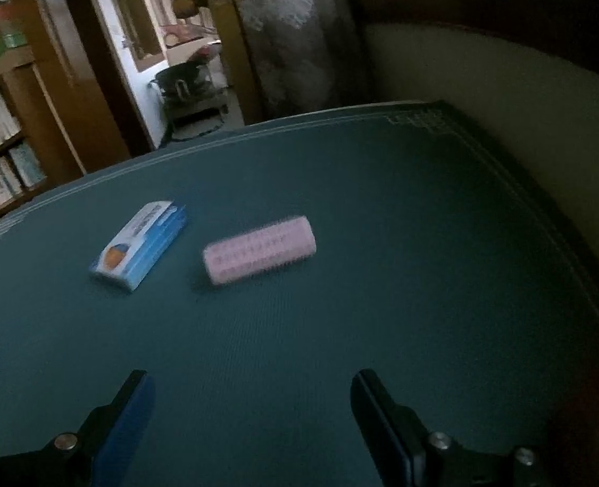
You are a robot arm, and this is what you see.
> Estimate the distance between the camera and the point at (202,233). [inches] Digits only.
10.4
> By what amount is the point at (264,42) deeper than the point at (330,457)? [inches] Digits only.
14.3
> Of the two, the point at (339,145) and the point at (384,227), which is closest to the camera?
point at (384,227)
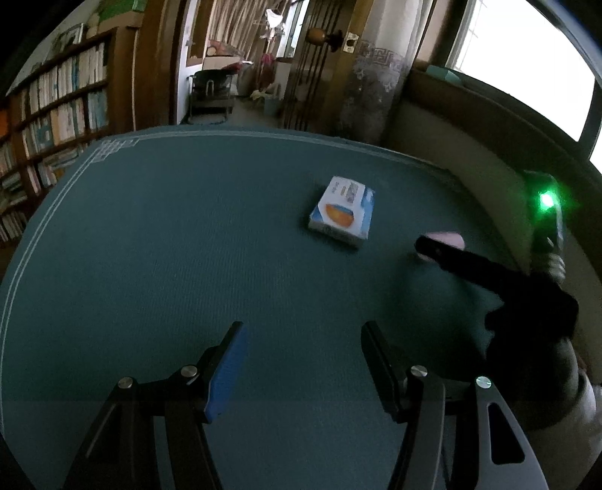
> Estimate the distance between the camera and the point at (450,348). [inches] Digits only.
6.4
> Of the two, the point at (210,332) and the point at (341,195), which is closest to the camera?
point at (210,332)
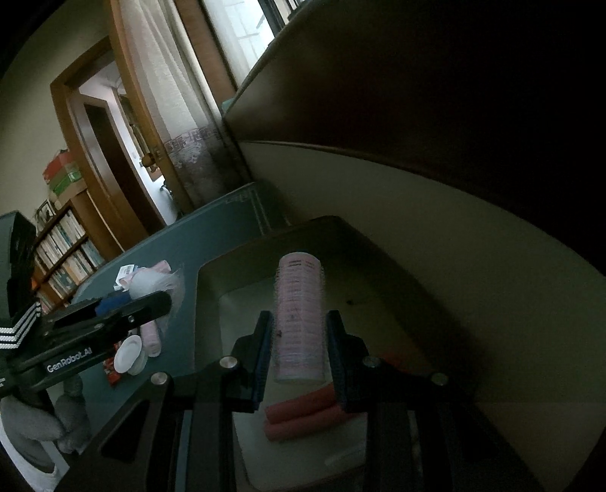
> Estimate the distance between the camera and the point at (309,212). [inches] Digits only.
14.0
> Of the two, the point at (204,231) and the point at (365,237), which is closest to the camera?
point at (365,237)
